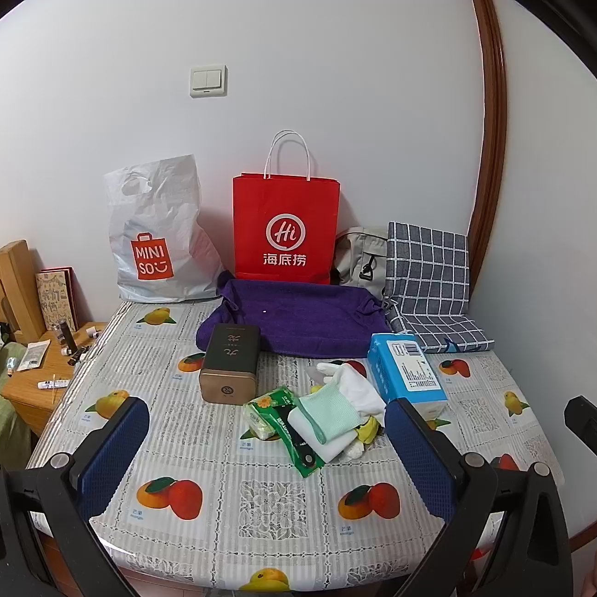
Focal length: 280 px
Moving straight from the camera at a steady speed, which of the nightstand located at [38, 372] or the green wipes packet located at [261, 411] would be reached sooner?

the green wipes packet

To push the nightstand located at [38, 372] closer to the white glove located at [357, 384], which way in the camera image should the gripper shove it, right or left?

right

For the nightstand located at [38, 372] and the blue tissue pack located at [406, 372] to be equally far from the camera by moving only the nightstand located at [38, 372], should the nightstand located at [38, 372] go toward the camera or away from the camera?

toward the camera

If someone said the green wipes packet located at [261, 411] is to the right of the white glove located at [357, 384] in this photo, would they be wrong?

yes

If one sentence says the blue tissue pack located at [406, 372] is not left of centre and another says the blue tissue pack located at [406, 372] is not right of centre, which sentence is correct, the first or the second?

the first

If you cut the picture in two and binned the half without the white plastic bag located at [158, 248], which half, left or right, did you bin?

right

